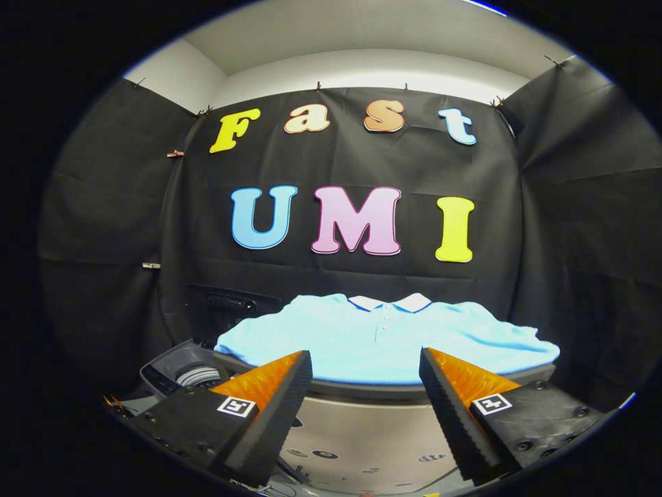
Is the black cloth wall located at [347, 276] set back farther from the camera than the light blue polo shirt located at [376, 338]?
A) No
B) Yes
B
From the camera, how far is the washing machine lid located at [362, 392]?
A) 91.6 cm
B) 51.7 cm
C) 29.2 cm
D) 16.4 cm
D
Which is nearer in depth, the spot at [371, 170] or the spot at [323, 380]?
A) the spot at [371, 170]
B) the spot at [323, 380]
B
How far does the camera sit from the spot at [434, 183]?
A) 51.2 cm
B) 133.2 cm
C) 82.6 cm
D) 31.8 cm
C
Let me know the depth of the spot at [200, 344].
A) 124.6 cm
B) 57.1 cm
C) 272.2 cm
B
Does the camera see the spot at [207, 128] at a greater distance than the spot at [516, 260]?
A) Yes
B) No
A
Between the light blue polo shirt located at [376, 338] and the black cloth wall located at [347, 276], how far is it?
A) 123.9 cm
B) 62.9 cm
B
